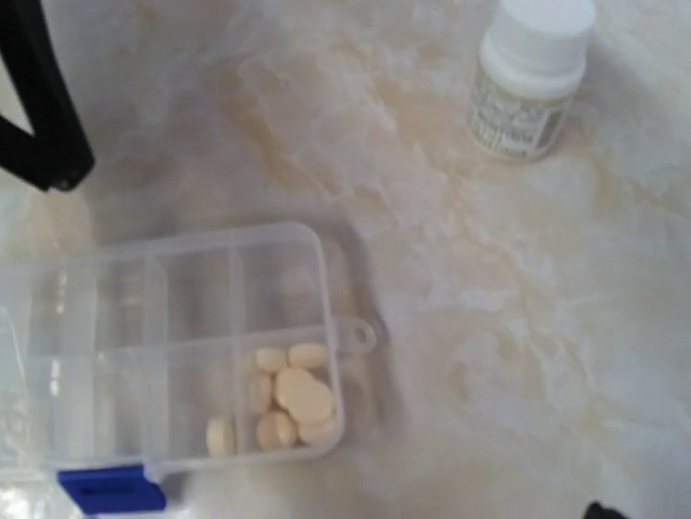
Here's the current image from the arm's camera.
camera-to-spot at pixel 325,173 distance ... 19.0 cm
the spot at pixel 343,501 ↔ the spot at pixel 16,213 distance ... 15.5 cm
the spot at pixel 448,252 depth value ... 17.5 cm
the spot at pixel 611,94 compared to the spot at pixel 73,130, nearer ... The spot at pixel 73,130
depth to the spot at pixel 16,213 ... 18.9 cm
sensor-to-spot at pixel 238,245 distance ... 17.9 cm
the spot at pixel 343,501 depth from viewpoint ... 14.4 cm
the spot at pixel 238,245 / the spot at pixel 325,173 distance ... 4.0 cm
